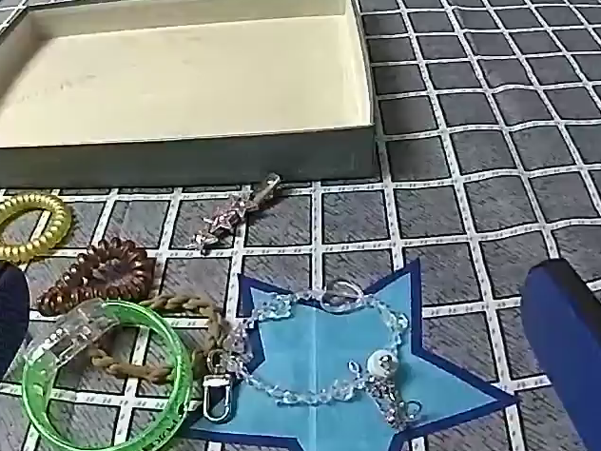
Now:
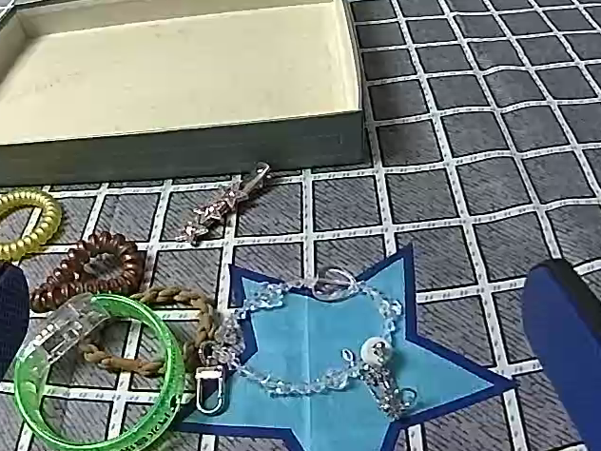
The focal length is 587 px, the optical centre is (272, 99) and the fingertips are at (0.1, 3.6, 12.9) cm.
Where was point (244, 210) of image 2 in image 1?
[254, 220]
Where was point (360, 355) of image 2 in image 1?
[367, 367]
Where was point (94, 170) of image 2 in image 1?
[104, 175]
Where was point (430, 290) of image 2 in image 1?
[436, 305]
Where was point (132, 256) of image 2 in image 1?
[142, 263]
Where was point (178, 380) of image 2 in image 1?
[186, 387]
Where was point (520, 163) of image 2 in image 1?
[527, 181]
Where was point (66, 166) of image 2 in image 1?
[76, 171]
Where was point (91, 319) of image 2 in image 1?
[101, 324]
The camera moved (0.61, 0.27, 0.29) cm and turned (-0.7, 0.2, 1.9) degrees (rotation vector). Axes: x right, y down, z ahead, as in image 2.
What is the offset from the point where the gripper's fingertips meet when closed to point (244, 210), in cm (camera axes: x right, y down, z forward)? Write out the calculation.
In image 1: (254, 220)
Lens distortion: small
Corrected for the turn = (254, 220) rotated by (0.7, -0.2, -1.9) degrees = (256, 213)
Disparity in x = 256 - 244 = 12 px
Pixels from centre = 256 - 272 = -16 px
Depth = (focal length · move right - pixels from centre · move ahead) / disparity = (587 · 0.61 - (-16) · 0.29) / 12 = (358.07 - (-4.64)) / 12 = 362.71 / 12 = 30.2 cm
Right of the camera = (x - centre x) · depth / focal length = (244 - 272) · 30.2 / 587 = -1.4 cm
Down from the camera = (y - centre y) · depth / focal length = (210 - 99) · 30.2 / 587 = 5.7 cm
From the fingertips = (right, down, depth) - fingertips = (-1.4, 5.7, 30.2) - (0.1, 3.6, 12.9) = (-1.5, 2.1, 17.3) cm
Is that point where the fingertips would close? no
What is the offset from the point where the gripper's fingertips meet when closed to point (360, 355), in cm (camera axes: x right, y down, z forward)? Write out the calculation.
In image 1: (367, 367)
Lens distortion: too large to triangulate
Depth by eye ≈ 21.9 cm
Right of the camera ≈ 3.6 cm
Down from the camera ≈ 10.3 cm
From the fingertips = (right, down, depth) - fingertips = (3.6, 10.3, 21.9) - (0.1, 3.6, 12.9) = (3.5, 6.7, 9.0) cm
Is that point where the fingertips would close? no
